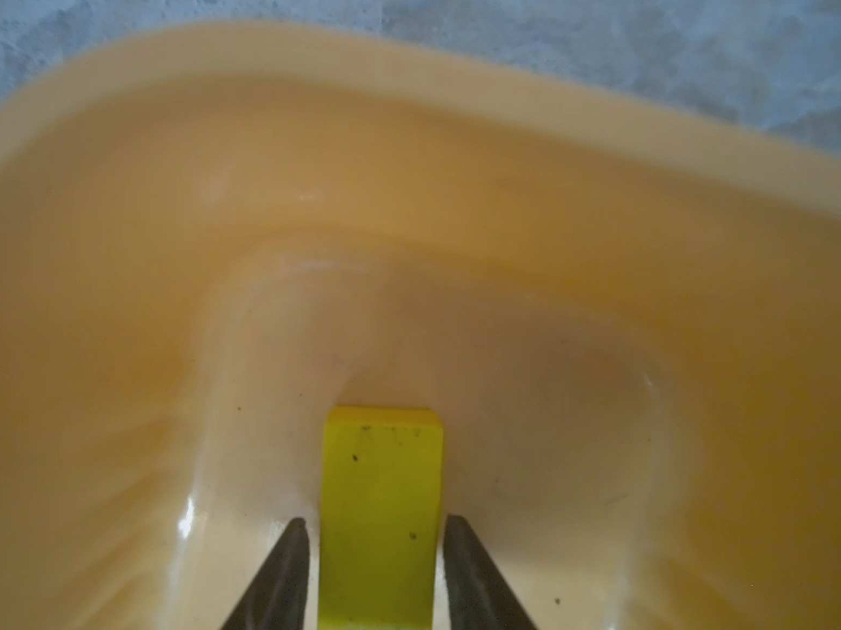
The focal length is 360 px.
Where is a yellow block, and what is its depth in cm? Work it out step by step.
Position in the image: (382, 444)
Endpoints: (320, 517), (438, 522)
Apparent span = sqrt((438 - 320)**2 + (522 - 517)**2) = 118 px
Actual span ~ 2.9 cm
Depth = focal length * actual span / apparent span = 360 * 2.9 / 118 = 8.8 cm
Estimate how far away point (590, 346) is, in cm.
9.9
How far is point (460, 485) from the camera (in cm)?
10.3
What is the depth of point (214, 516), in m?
0.110
